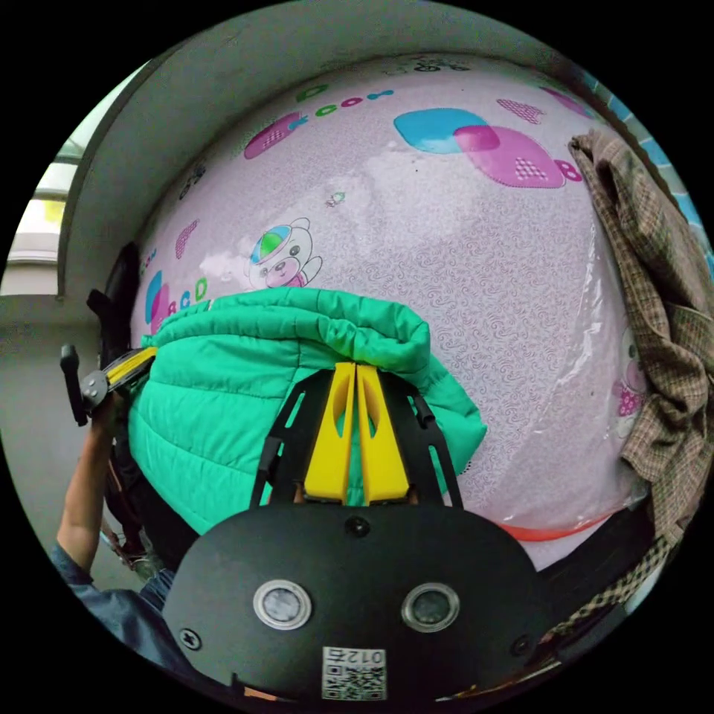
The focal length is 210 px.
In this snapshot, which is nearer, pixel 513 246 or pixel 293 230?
pixel 513 246

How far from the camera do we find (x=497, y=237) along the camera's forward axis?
12.2cm

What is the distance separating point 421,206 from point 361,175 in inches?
2.85

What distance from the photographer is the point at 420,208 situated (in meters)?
0.139

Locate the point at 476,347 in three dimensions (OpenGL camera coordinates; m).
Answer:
(0.086, 0.011, -0.133)

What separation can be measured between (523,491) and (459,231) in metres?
0.215

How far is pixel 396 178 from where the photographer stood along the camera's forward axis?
0.144 metres

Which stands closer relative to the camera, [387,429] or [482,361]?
[387,429]

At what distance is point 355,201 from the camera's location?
0.157 m

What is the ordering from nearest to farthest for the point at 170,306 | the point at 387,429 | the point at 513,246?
the point at 387,429, the point at 513,246, the point at 170,306

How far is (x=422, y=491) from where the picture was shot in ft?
0.187

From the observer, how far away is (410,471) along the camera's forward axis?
6.4cm

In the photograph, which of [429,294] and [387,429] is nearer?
[387,429]

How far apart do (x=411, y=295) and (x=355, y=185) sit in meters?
0.125

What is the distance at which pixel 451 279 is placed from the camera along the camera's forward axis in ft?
0.447

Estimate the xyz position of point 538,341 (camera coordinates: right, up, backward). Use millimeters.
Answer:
(134, 16, -117)

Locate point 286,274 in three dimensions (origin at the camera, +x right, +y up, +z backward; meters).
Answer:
(-0.064, 0.084, -0.182)

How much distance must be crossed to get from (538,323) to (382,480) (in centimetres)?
15.3

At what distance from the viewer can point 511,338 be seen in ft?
0.407

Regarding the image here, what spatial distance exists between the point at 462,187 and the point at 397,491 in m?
0.216

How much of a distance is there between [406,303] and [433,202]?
0.093 meters

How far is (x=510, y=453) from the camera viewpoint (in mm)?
125

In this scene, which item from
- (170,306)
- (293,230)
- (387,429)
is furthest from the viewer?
(170,306)
